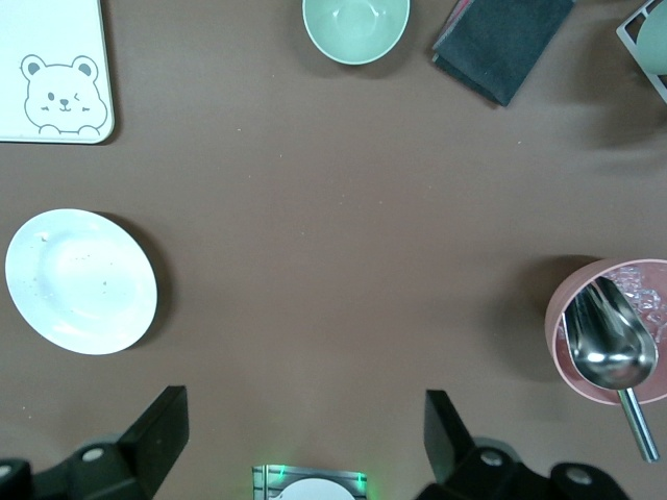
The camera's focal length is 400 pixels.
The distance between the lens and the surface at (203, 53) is 52.3 centimeters.
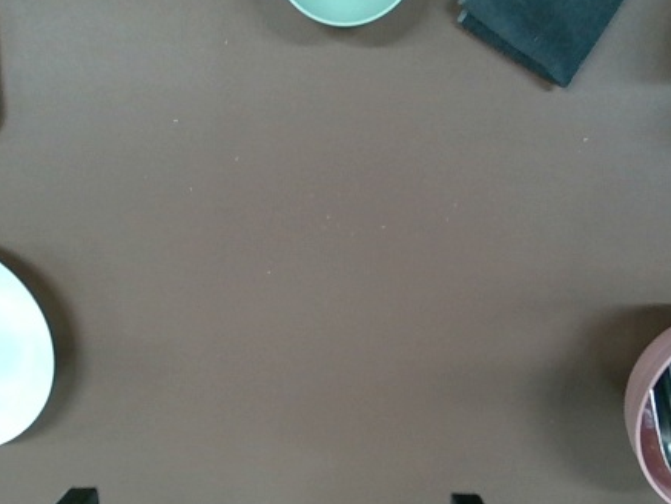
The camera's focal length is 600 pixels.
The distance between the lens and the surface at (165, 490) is 62.8 centimeters.
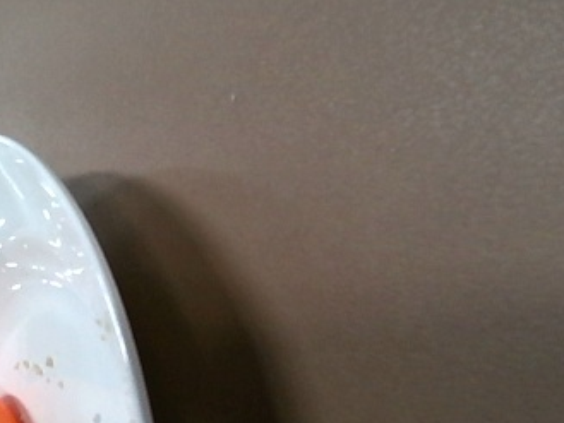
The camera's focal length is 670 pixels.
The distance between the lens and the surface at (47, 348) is 22.3 centimeters.
